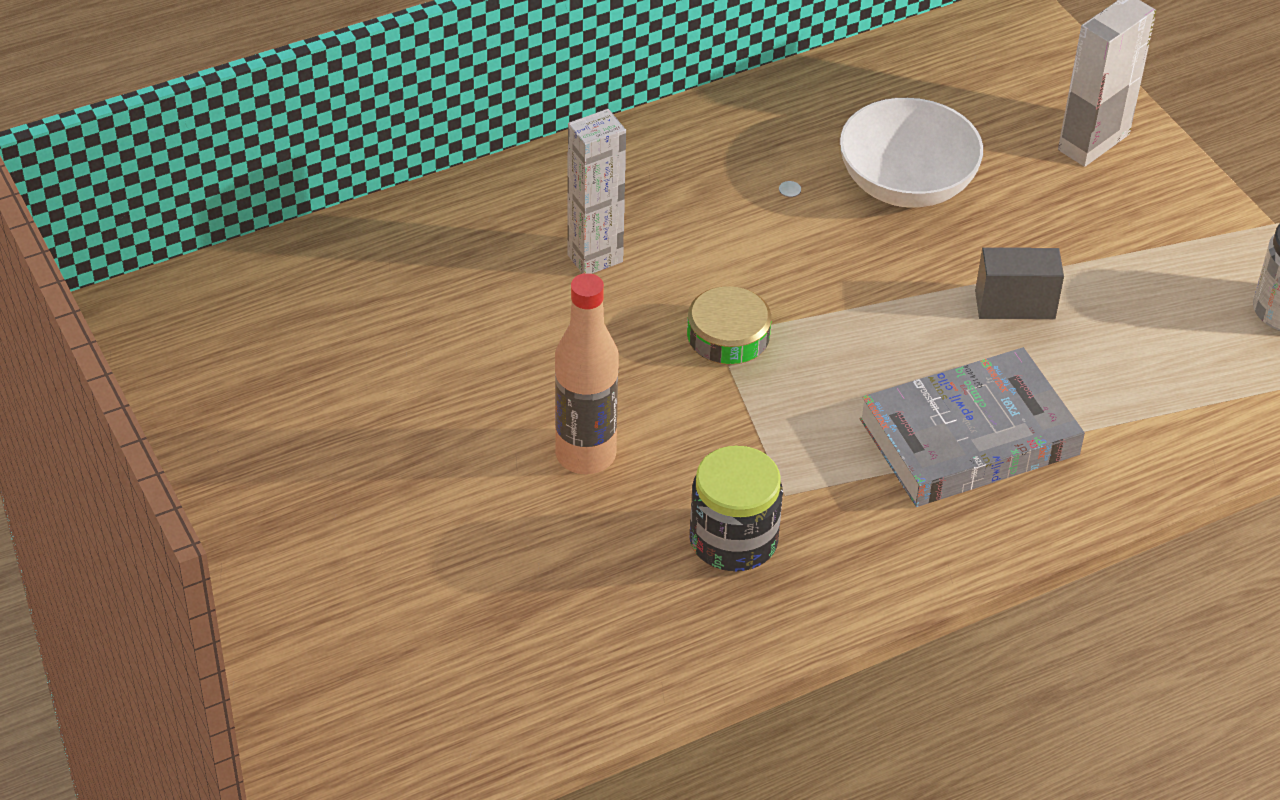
- depth margin the point at (x=159, y=63) over the bottle near (x=586, y=383): 6.4 ft
- real distance the box near (x=1106, y=79) to the bottle near (x=586, y=383): 2.3 ft
- the book near (x=971, y=426) camera distance: 8.2 ft
- the point at (x=722, y=50) z distance from camera: 9.4 ft
- the box near (x=1106, y=79) camera distance: 9.0 ft
- camera range to the point at (x=463, y=226): 9.0 ft
- z offset the point at (x=630, y=124) from the point at (x=274, y=718): 1.8 ft
- straight-line distance the book near (x=971, y=426) to the point at (x=722, y=50): 2.0 ft
